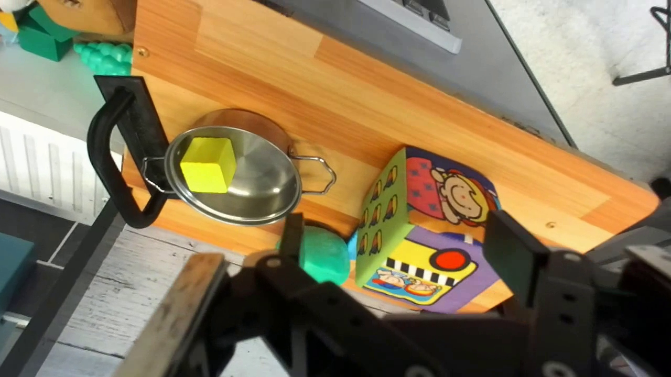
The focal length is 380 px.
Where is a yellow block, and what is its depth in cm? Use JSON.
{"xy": [208, 165], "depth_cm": 26.8}
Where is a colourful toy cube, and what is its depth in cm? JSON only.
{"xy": [430, 202], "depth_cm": 23.9}
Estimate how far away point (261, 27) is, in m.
0.23
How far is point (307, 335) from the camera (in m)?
0.09
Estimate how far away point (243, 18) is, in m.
0.22
